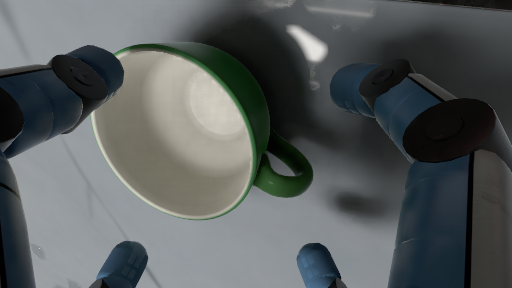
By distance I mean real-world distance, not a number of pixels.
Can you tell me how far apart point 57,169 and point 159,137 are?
0.523ft

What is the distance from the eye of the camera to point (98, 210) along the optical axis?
293mm

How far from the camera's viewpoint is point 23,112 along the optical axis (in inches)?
2.51

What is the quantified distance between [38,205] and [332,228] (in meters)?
0.302

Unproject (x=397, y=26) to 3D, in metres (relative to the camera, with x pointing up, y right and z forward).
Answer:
(0.055, 0.066, 0.146)

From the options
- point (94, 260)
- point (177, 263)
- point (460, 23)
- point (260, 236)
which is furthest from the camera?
point (94, 260)

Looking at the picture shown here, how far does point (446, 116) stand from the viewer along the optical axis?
65 millimetres

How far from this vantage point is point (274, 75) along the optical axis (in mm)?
177

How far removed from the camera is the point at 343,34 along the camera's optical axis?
15.6 centimetres

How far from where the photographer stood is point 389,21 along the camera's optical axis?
0.146m

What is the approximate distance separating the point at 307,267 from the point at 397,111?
10.2 cm

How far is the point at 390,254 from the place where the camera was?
7.99 inches

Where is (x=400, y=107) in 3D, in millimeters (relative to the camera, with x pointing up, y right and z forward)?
(9, 36, 78)

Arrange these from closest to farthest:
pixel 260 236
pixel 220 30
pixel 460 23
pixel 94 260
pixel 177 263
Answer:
pixel 460 23 < pixel 220 30 < pixel 260 236 < pixel 177 263 < pixel 94 260

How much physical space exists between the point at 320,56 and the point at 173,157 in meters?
0.104

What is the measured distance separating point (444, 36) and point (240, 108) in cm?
10.0

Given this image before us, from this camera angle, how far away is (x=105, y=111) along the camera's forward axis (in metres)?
0.157

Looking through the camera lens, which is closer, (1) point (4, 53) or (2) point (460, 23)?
(2) point (460, 23)

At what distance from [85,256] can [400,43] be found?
1.180 ft

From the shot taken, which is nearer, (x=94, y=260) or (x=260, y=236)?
(x=260, y=236)

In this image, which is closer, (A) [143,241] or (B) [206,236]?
(B) [206,236]

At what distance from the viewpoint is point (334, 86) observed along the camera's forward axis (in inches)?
4.42

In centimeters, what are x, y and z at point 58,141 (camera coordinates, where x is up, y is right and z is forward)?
(0.2, -17.0, 26.8)
